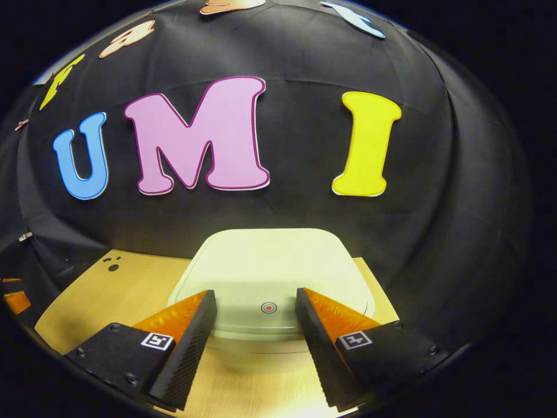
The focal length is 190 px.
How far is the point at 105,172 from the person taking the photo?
0.352 metres

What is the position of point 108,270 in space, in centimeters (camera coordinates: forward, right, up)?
(48.6, -69.5, -28.5)

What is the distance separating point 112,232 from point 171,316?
28.36 inches

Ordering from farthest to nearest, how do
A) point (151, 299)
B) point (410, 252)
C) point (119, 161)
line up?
point (410, 252)
point (151, 299)
point (119, 161)

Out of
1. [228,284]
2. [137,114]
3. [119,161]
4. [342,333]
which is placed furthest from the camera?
[119,161]

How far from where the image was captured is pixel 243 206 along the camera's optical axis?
1.517 ft

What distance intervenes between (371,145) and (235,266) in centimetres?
40.3

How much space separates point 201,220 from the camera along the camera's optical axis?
0.488 meters

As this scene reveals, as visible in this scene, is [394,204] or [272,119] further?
[394,204]

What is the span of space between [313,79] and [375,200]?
377mm

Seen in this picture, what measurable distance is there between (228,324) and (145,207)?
0.489 metres

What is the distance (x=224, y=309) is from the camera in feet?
0.459

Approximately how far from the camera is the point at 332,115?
34.6 centimetres

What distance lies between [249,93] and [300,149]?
7.02 inches

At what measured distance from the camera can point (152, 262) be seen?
59.9 cm

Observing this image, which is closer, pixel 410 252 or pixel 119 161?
pixel 119 161

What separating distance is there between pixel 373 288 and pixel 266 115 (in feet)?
1.970

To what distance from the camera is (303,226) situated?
0.513m

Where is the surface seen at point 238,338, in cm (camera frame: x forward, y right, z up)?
(11.5, -2.8, -11.9)

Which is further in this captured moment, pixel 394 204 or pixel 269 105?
pixel 394 204

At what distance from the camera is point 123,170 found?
1.208 ft

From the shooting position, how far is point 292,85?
1.016ft

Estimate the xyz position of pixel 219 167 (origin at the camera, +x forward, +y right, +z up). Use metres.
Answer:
(0.396, -0.131, 0.107)
